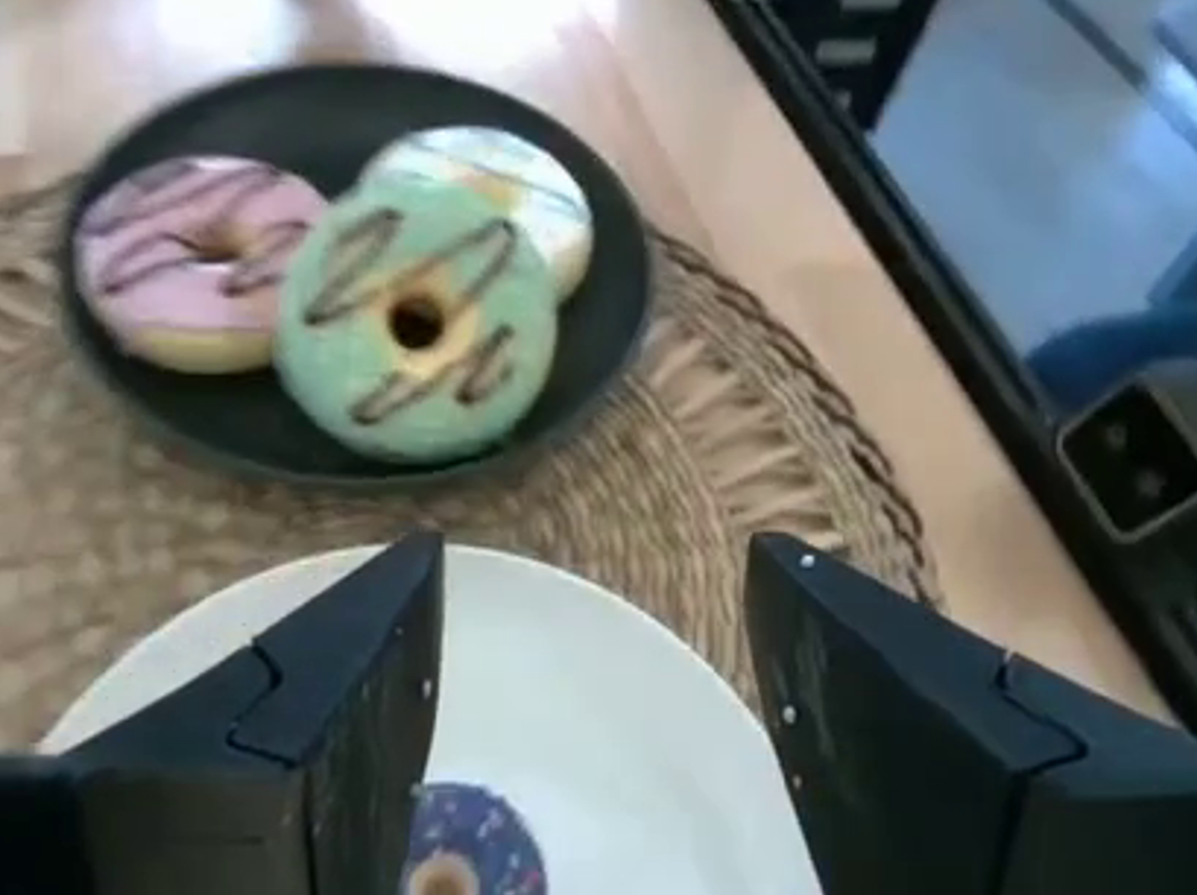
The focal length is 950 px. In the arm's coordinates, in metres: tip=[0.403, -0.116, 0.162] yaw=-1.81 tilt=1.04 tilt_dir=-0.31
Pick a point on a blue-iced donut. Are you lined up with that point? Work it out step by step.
Blue-iced donut: at (475, 884)
Spot straight below the gripper: (488, 871)
Offset right in the picture ≈ -0.003 m
Offset up in the picture ≈ -0.002 m
Picture right, in the arm's axes = (cos(yaw), sin(yaw)) = (cos(-1.81), sin(-1.81)) = (-0.237, -0.972)
Picture up, in the arm's axes = (-sin(yaw), cos(yaw)) = (0.972, -0.237)
Move = offset right × picture right + offset up × picture up = -0.003 × (-0.237, -0.972) + (-0.002) × (0.972, -0.237) = (-0.001, 0.003) m
New position = tip + move = (0.403, -0.116) + (-0.001, 0.003) = (0.402, -0.113) m
Length of the move = √((-0.001)² + 0.003²) = 0.003 m
Lined up (within 0.02 m)? 0.003 < 0.02, so yes
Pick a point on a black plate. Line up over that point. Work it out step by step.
Black plate: at (311, 121)
Spot straight below the gripper: (488, 871)
Offset right in the picture ≈ -0.073 m
Offset up in the picture ≈ 0.267 m
Picture right, in the arm's axes = (cos(yaw), sin(yaw)) = (cos(-1.81), sin(-1.81)) = (-0.237, -0.972)
Picture up, in the arm's axes = (-sin(yaw), cos(yaw)) = (0.972, -0.237)
Move = offset right × picture right + offset up × picture up = -0.073 × (-0.237, -0.972) + 0.267 × (0.972, -0.237) = (0.277, 0.008) m
New position = tip + move = (0.403, -0.116) + (0.277, 0.008) = (0.680, -0.108) m
Length of the move = √(0.277² + 0.008²) = 0.277 m
Lined up to begin with (within 0.02 m)? 0.277 ≥ 0.02, so no
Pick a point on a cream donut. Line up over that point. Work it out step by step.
Cream donut: at (475, 156)
Spot straight below the gripper: (488, 871)
Offset right in the picture ≈ -0.010 m
Offset up in the picture ≈ 0.231 m
Picture right, in the arm's axes = (cos(yaw), sin(yaw)) = (cos(-1.81), sin(-1.81)) = (-0.237, -0.972)
Picture up, in the arm's axes = (-sin(yaw), cos(yaw)) = (0.972, -0.237)
Move = offset right × picture right + offset up × picture up = -0.010 × (-0.237, -0.972) + 0.231 × (0.972, -0.237) = (0.227, -0.045) m
New position = tip + move = (0.403, -0.116) + (0.227, -0.045) = (0.630, -0.161) m
Length of the move = √(0.227² + (-0.045)²) = 0.231 m
Lined up to begin with (within 0.02 m)? 0.231 ≥ 0.02, so no
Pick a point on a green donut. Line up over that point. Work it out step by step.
Green donut: at (417, 320)
Spot straight below the gripper: (488, 871)
Offset right in the picture ≈ -0.026 m
Offset up in the picture ≈ 0.147 m
Picture right, in the arm's axes = (cos(yaw), sin(yaw)) = (cos(-1.81), sin(-1.81)) = (-0.237, -0.972)
Picture up, in the arm's axes = (-sin(yaw), cos(yaw)) = (0.972, -0.237)
Move = offset right × picture right + offset up × picture up = -0.026 × (-0.237, -0.972) + 0.147 × (0.972, -0.237) = (0.149, -0.010) m
New position = tip + move = (0.403, -0.116) + (0.149, -0.010) = (0.552, -0.126) m
Length of the move = √(0.149² + (-0.010)²) = 0.149 m
Lined up to begin with (within 0.02 m)? 0.149 ≥ 0.02, so no
